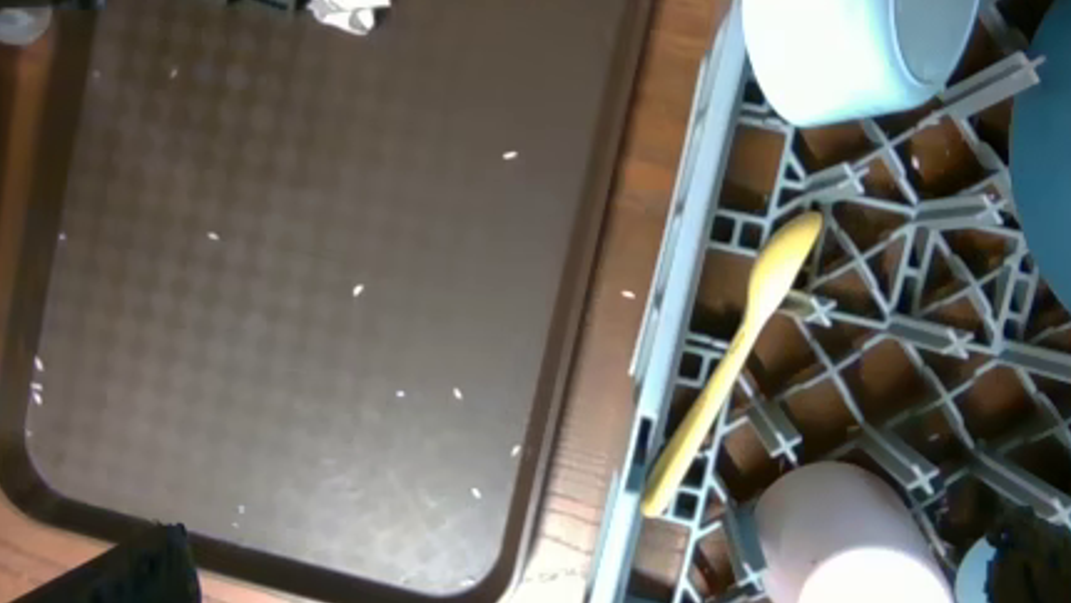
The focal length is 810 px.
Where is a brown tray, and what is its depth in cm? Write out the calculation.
Position in the image: (312, 419)
Opposite edges: (69, 134), (594, 252)
Span in pixels = √((594 - 69)² + (252 - 134)²) = 538 px
Actual span ≈ 28.9 cm
Distance = focal length × actual span / span in pixels = 810 × 28.9 / 538 = 43.5 cm
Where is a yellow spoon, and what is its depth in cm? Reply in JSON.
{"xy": [780, 257], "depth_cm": 36.1}
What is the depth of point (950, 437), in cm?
38.5
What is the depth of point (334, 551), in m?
0.43
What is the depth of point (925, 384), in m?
0.39
